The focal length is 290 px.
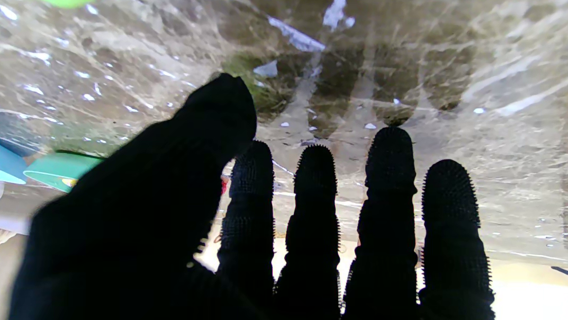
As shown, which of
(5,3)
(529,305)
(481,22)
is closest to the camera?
(481,22)

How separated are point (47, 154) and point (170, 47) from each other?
218 mm

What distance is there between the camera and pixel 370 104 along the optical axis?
11.0cm

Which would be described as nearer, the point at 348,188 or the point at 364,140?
the point at 364,140

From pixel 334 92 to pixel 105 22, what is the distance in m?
0.081

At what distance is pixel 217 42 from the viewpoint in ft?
0.311

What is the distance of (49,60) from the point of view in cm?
12.2

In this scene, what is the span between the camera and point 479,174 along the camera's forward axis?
5.82 inches

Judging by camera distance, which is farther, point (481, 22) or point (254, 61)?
point (254, 61)

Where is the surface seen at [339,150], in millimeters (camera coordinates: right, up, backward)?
(29, 5, -152)

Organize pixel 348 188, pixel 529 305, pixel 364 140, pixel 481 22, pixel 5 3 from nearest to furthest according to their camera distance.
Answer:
pixel 481 22
pixel 5 3
pixel 364 140
pixel 348 188
pixel 529 305

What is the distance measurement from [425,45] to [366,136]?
57mm

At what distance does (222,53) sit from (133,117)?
0.284ft

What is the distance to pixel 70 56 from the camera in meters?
0.117

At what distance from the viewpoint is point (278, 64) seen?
9.9cm

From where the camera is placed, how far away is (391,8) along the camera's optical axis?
0.072 metres

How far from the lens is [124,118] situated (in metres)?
0.163

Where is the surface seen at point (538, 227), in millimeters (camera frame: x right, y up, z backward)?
(196, -52, -214)

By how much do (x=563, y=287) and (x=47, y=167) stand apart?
62.4 centimetres

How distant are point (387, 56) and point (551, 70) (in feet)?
0.153

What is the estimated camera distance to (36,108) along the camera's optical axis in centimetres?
17.2

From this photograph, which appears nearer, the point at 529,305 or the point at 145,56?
the point at 145,56

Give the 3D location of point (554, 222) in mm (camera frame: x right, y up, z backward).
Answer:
(193, -45, -197)
